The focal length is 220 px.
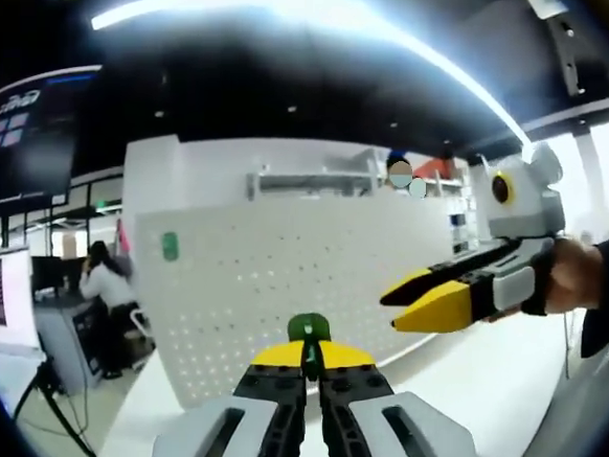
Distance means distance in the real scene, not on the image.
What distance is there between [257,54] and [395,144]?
2.785 meters

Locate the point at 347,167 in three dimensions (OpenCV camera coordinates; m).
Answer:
(0.664, -0.938, 3.296)

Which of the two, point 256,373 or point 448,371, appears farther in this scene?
point 448,371

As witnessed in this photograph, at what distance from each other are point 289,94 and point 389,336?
99.18 inches

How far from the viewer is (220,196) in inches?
104.67

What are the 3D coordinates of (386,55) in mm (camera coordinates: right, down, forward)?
(847, -1830, 1694)

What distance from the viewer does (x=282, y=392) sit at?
0.059 meters

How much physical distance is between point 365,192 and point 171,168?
274.8cm

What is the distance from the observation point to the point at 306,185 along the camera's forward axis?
2885mm

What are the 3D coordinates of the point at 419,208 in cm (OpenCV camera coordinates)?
(27.3, -5.0, 48.1)

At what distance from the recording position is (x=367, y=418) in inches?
1.65

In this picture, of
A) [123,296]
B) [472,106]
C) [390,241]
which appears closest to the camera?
[390,241]

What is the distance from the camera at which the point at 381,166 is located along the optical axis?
2.950 m

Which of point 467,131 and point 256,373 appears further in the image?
point 467,131

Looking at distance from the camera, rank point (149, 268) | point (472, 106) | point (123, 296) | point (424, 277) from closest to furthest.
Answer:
point (424, 277), point (149, 268), point (123, 296), point (472, 106)

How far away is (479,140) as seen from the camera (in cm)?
331.7

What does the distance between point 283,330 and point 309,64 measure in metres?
2.334

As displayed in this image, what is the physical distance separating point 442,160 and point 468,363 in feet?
16.424

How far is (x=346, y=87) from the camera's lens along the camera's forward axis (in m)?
2.167

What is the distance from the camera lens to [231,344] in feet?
1.021

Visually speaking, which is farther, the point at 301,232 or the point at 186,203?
the point at 186,203

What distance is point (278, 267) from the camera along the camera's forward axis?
1.155ft

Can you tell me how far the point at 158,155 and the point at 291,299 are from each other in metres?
2.797
